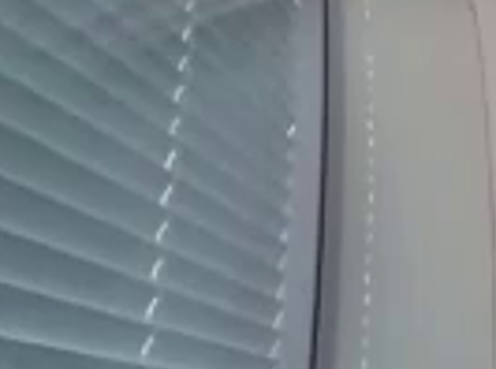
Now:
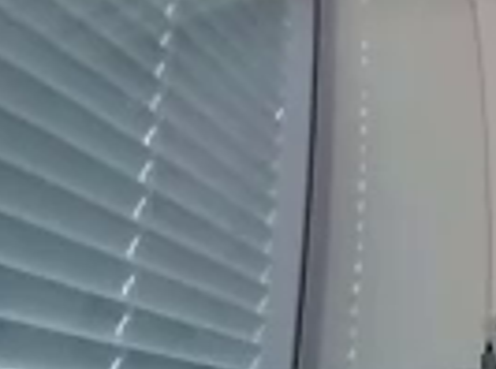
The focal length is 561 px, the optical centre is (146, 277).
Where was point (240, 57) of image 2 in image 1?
[245, 68]
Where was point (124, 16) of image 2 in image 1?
[124, 29]
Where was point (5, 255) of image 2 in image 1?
[13, 274]
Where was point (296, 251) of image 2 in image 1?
[306, 262]
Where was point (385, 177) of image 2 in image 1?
[393, 184]
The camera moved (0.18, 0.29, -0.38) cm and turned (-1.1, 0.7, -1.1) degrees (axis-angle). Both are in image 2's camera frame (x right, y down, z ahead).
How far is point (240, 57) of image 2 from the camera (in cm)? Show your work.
Match in image 1: (245, 68)
Lens distortion: too large to triangulate
Estimated depth ≈ 40.6 cm
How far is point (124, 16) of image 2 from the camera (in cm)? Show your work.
Match in image 1: (124, 29)
Lens distortion: too large to triangulate
Estimated depth ≈ 31.1 cm
